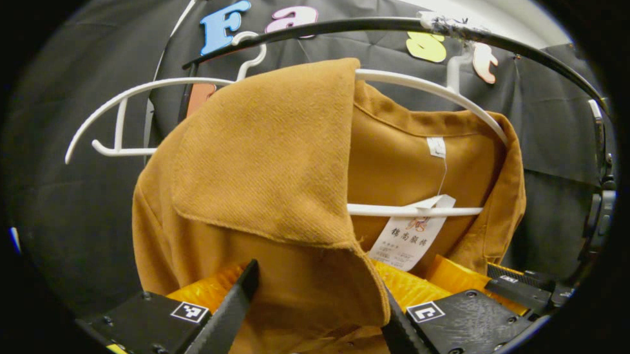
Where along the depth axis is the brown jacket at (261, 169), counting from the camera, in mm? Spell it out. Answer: seventy-one millimetres
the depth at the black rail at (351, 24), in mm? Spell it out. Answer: one hundred twenty-nine millimetres
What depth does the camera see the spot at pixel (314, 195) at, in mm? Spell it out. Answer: sixty-seven millimetres
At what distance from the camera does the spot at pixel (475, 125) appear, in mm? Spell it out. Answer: one hundred eighteen millimetres
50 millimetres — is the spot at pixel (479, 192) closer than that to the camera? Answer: no
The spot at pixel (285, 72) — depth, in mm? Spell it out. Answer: seventy-eight millimetres
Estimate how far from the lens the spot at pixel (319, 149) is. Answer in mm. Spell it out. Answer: sixty-nine millimetres
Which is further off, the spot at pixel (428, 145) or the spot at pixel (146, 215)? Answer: the spot at pixel (428, 145)
